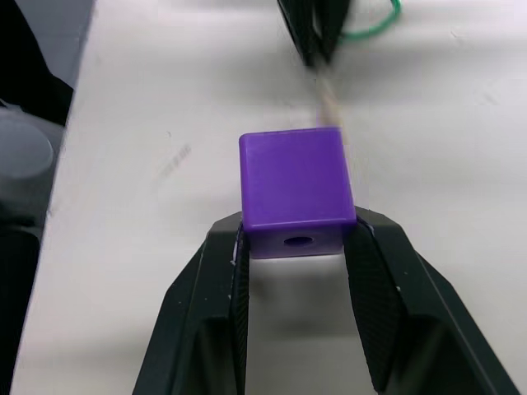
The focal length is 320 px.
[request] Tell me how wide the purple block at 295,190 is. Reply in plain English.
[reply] Roughly 2.7 cm.
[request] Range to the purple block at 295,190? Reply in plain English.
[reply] I'd estimate 8.1 cm.
